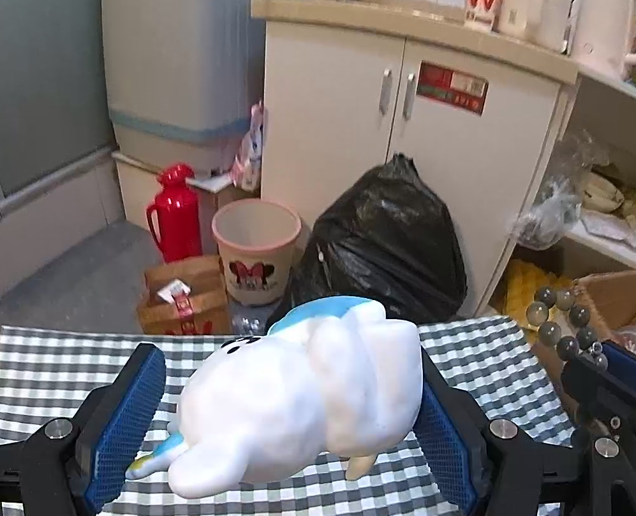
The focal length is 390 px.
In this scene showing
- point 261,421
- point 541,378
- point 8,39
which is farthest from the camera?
point 8,39

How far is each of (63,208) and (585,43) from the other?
1558 mm

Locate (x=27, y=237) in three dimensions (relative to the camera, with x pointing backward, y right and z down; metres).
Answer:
(-1.015, -0.930, -0.063)

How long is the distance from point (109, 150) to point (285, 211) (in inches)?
27.07

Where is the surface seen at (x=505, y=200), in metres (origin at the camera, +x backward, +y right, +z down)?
(-0.796, 0.417, -0.123)

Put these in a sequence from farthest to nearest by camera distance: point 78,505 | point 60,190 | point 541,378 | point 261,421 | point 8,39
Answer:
point 60,190 > point 8,39 > point 541,378 > point 261,421 > point 78,505

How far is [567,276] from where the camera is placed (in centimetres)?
109.4

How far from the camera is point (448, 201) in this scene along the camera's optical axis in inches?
34.11

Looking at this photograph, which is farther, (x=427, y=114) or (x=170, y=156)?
(x=170, y=156)

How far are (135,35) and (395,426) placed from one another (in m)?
1.149

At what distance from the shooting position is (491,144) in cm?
74.9

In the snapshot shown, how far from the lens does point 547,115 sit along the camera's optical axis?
0.655m

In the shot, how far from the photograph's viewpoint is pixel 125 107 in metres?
1.043

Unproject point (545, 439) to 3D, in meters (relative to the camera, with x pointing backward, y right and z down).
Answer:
(-0.297, 0.217, 0.169)

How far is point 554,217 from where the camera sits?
0.711 metres

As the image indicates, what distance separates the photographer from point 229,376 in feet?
0.268

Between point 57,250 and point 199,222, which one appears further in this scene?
point 57,250

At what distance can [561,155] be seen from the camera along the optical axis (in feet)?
2.639

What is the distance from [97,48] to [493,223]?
4.089 feet

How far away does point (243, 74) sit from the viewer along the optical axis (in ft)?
3.145

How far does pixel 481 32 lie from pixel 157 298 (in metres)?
0.844

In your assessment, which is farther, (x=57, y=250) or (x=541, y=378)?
(x=57, y=250)

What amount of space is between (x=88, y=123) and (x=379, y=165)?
0.950 m
